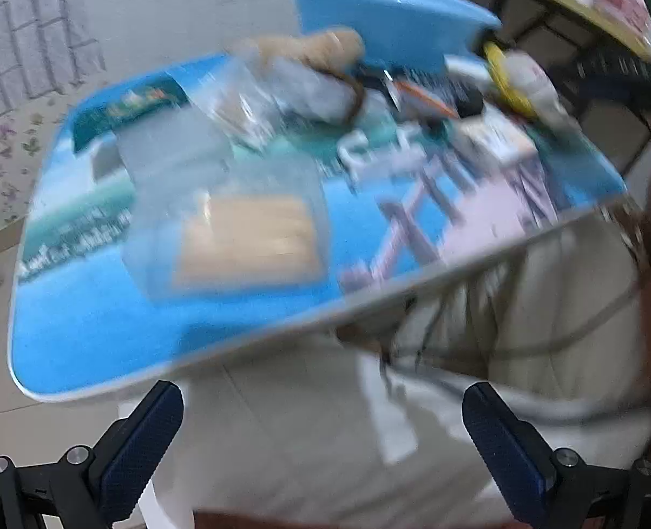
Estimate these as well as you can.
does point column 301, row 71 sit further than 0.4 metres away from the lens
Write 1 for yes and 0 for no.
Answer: 0
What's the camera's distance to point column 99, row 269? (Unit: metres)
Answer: 0.147
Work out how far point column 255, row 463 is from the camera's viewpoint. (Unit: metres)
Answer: 0.123
